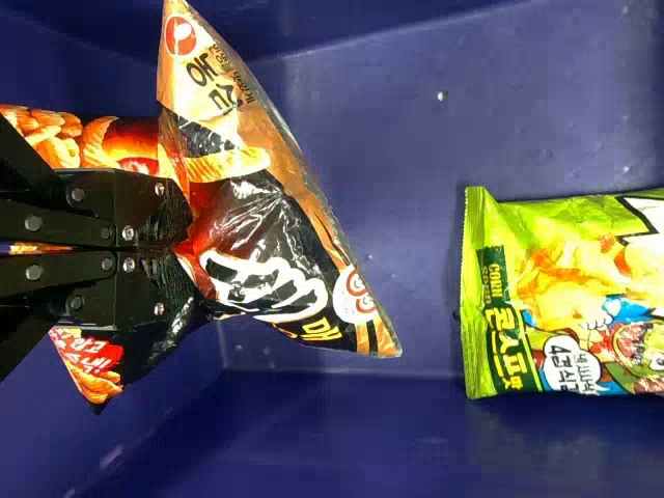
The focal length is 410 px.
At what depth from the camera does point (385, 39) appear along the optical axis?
8.62 inches

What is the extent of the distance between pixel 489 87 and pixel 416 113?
0.038 m

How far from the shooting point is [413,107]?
21.9 centimetres

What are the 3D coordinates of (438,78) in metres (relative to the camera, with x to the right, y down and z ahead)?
(0.053, -0.089, 0.214)

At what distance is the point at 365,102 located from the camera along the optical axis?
0.227 metres

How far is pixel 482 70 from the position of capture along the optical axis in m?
0.207

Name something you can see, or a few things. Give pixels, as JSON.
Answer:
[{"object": "black-and-orange snack bag", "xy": [244, 214]}]

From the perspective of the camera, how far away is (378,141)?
228 mm

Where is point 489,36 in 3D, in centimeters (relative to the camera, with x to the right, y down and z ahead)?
(7.7, -10.6, 20.4)

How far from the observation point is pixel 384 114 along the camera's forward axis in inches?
8.84

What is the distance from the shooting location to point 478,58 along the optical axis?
8.14 inches

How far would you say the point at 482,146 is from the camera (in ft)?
0.696
